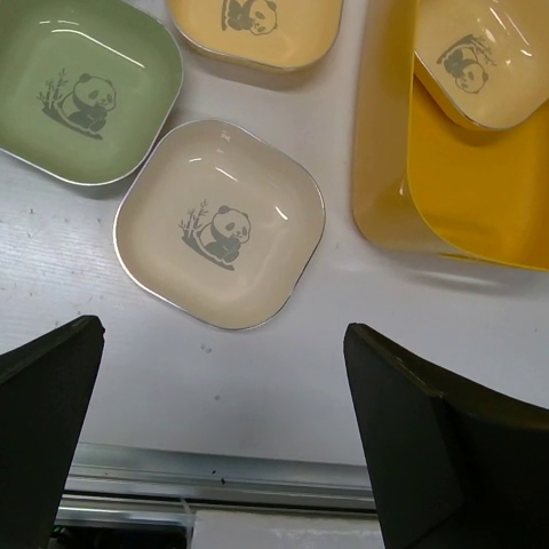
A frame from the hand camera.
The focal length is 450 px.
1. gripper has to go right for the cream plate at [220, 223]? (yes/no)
no
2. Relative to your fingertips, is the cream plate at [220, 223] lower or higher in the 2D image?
higher
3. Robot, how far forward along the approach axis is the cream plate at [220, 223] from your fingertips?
about 18.7 cm
